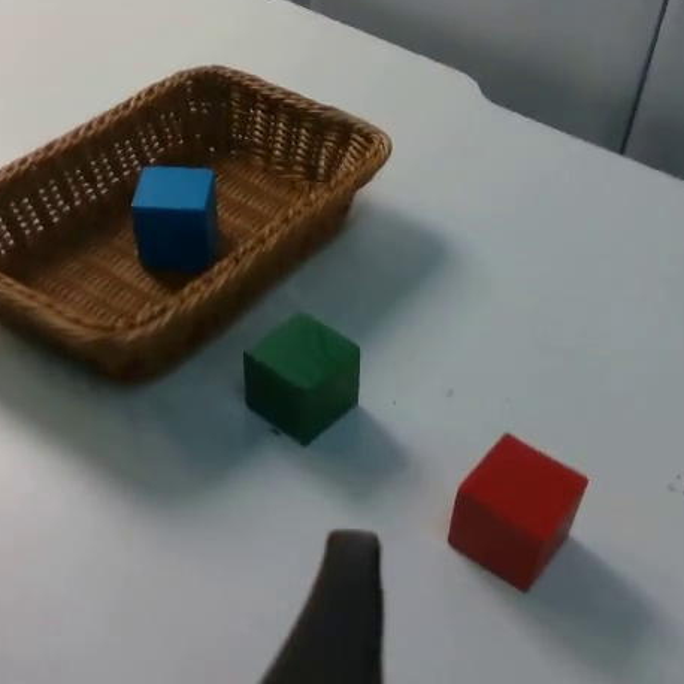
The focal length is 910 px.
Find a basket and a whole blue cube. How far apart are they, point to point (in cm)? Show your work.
Basket: pixel (36, 236), depth ≈ 64.5 cm
Whole blue cube: pixel (172, 202), depth ≈ 60.5 cm
Difference in the image plane ≈ 10.4 cm
Depth difference = 64.5 - 60.5 = 4.0 cm
Distance = √(difference in the image plane² + depth difference²) = √(10.4² + 4.0²) = 11.1 cm
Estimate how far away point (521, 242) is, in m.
0.692
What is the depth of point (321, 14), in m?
1.033
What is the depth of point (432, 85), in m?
0.861
